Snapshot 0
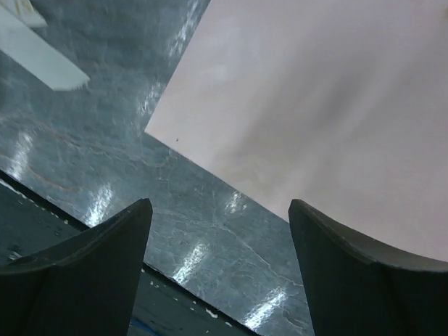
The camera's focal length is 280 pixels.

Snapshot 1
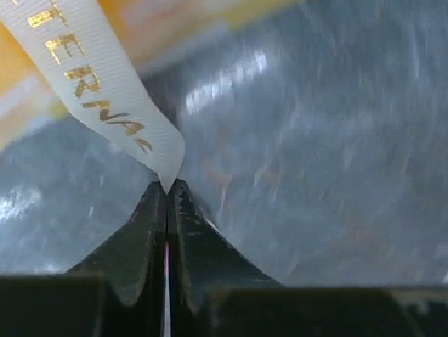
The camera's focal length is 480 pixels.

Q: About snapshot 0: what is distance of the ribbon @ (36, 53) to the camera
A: Around 191 mm
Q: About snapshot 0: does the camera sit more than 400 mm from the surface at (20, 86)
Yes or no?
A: No
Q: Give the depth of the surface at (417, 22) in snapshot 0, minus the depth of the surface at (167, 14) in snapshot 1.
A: 41 mm
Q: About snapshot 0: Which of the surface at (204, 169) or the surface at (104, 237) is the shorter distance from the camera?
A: The surface at (104, 237)
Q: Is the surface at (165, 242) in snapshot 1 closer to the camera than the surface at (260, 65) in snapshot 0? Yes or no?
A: Yes
